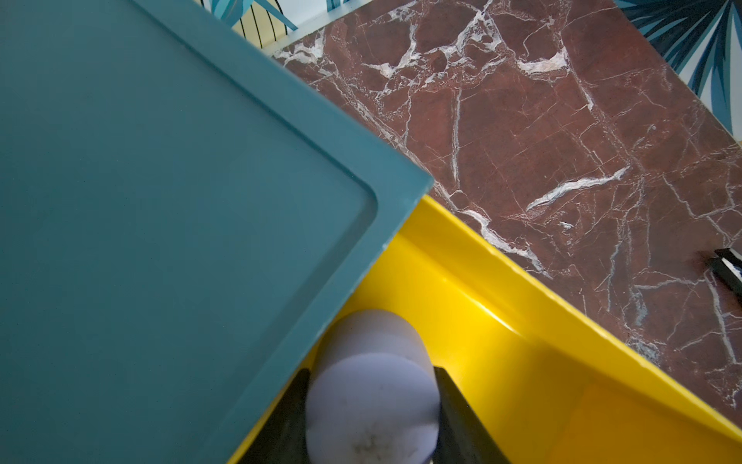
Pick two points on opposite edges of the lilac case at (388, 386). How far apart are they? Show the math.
Physical size ≈ 3.7 cm
Edge pixels: (309, 386), (437, 386)
Size in the image = 437 − 309 = 128 px
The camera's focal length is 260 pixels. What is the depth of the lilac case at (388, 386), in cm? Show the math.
Depth = focal length × physical size ÷ size in the image = 260 × 3.7 ÷ 128 = 7.5 cm
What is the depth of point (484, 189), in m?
0.300
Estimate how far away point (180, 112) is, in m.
0.078
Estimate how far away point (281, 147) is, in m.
0.074
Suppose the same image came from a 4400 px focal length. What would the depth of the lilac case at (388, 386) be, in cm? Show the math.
Depth = focal length × physical size ÷ size in the image = 4400 × 3.7 ÷ 128 = 127.2 cm
